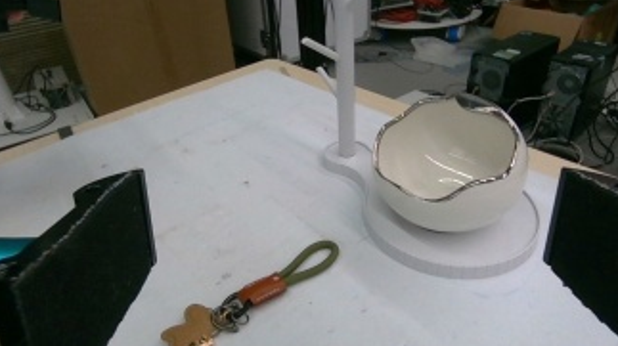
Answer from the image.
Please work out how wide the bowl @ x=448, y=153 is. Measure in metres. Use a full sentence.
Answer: To fit around the bowl @ x=448, y=153, the fingers should spread 0.128 m.
